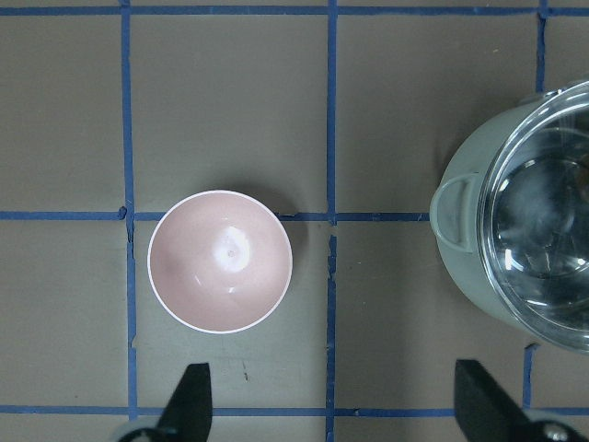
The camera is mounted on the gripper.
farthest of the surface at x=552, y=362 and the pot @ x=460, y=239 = the surface at x=552, y=362
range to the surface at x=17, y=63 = 0.493m
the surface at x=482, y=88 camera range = 0.497m
